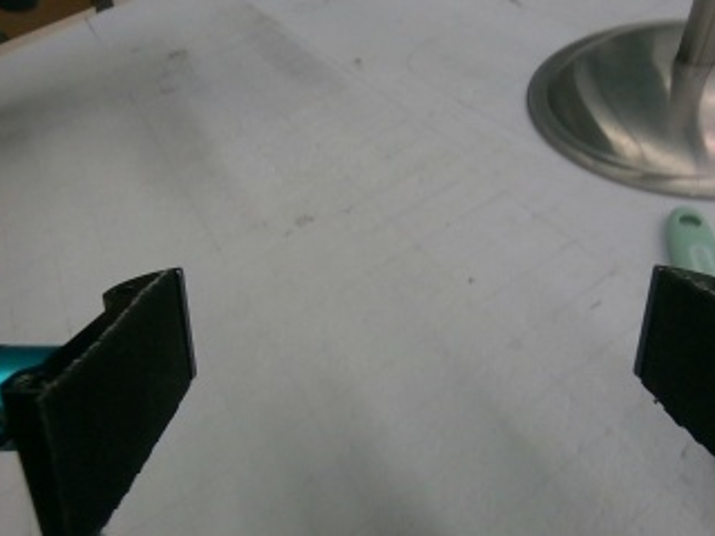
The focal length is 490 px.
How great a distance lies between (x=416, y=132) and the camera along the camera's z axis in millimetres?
254

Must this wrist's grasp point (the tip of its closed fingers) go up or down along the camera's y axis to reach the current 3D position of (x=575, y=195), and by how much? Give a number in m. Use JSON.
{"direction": "up", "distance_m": 0.037}

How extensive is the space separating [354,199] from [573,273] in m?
0.10

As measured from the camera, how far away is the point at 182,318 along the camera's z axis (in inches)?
2.93

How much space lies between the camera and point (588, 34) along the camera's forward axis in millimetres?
285

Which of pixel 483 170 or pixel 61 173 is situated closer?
pixel 483 170

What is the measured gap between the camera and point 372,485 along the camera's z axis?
0.14 metres

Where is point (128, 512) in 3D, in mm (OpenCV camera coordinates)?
(-72, 77, 153)

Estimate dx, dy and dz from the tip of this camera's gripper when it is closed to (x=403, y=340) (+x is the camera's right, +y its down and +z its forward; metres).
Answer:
(0.006, 0.020, 0.062)

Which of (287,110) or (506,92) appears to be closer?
(506,92)

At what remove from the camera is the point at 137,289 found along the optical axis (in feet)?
0.22

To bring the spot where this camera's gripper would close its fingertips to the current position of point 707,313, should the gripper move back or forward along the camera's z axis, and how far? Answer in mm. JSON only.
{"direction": "back", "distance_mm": 35}

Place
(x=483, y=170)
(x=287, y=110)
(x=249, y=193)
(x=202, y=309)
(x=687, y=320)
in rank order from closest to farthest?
(x=687, y=320) < (x=202, y=309) < (x=483, y=170) < (x=249, y=193) < (x=287, y=110)

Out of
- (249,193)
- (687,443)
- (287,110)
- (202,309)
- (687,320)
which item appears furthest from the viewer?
(287,110)

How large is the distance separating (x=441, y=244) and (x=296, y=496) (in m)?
0.11

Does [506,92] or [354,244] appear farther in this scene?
[506,92]

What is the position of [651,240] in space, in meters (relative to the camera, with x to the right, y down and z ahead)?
(0.111, -0.011, 0.182)

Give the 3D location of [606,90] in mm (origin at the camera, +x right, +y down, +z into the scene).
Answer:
(124, -89, 239)

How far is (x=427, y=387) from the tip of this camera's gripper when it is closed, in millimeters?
61

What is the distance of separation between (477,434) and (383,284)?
6.8cm

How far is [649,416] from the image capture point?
141 mm

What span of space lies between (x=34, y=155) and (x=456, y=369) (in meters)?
0.31

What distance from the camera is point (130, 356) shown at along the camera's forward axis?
6.2 cm

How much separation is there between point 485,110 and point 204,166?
157 mm

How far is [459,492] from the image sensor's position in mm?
138

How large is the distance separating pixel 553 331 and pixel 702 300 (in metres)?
0.09

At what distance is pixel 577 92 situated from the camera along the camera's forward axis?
0.804ft
